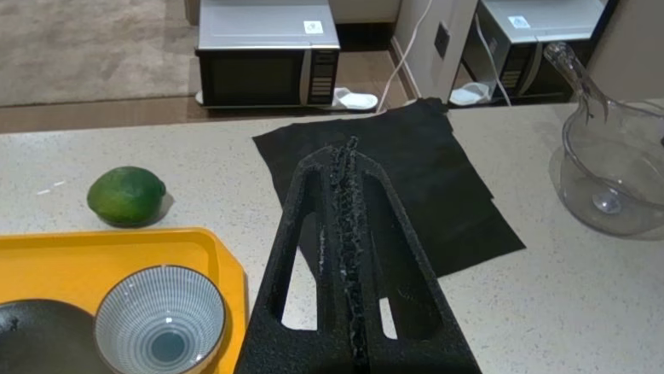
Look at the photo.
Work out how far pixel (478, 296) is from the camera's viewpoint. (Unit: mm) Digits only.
599
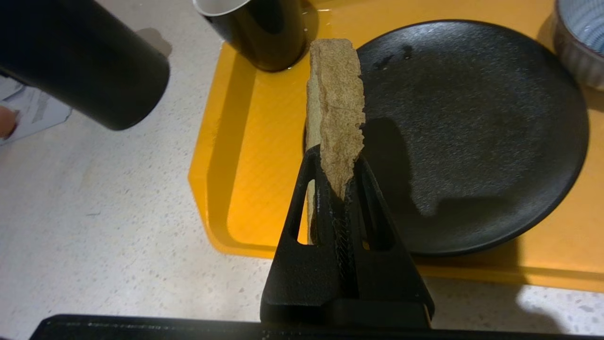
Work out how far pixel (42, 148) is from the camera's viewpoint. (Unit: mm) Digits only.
451
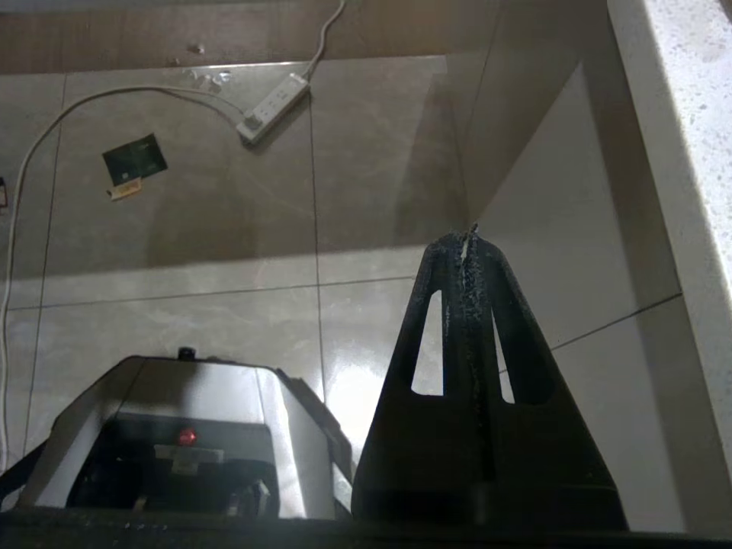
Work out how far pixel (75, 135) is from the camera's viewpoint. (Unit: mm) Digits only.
1262
